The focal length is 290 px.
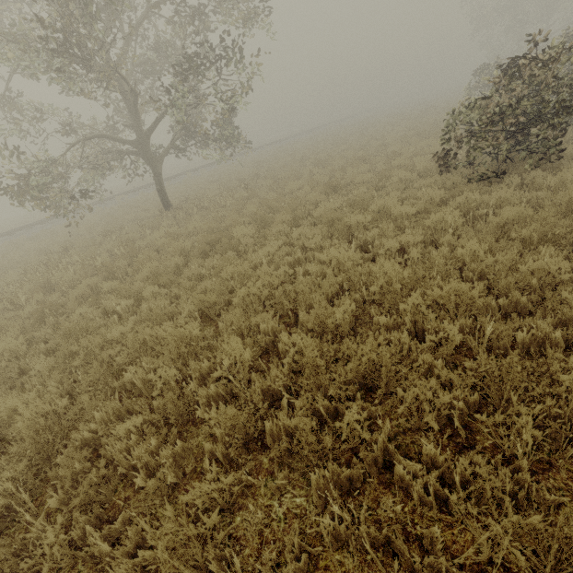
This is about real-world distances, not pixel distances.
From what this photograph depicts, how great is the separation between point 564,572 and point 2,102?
19679 mm

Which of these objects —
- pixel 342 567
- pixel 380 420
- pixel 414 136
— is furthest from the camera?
pixel 414 136

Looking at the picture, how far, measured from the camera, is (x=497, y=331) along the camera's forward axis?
3360mm

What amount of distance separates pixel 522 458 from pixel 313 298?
305 centimetres

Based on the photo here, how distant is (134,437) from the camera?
11.2ft

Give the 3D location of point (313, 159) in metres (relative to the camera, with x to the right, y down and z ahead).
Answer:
(1.57, -7.30, 16.86)

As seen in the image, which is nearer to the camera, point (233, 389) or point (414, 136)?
point (233, 389)

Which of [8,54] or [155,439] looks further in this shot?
[8,54]

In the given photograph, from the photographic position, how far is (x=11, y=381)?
17.1 feet

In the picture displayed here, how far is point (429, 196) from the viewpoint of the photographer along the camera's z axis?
23.7ft

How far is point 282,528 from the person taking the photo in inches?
100

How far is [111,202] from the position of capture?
24.9 m

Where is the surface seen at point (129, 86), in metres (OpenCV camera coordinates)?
(-5.94, -7.61, 11.09)

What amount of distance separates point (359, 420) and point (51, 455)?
3.73 metres

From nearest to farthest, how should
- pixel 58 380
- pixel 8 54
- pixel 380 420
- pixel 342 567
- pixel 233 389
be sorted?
pixel 342 567
pixel 380 420
pixel 233 389
pixel 58 380
pixel 8 54

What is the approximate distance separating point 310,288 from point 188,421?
105 inches

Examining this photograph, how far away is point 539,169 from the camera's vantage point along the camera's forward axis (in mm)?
7456

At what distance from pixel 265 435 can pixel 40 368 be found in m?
4.38

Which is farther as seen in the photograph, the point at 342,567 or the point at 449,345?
the point at 449,345

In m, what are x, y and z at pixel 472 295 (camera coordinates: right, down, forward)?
(2.38, 0.11, 3.78)

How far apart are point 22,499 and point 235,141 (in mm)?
16008

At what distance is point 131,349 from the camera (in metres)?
4.86

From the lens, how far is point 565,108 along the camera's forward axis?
617 centimetres
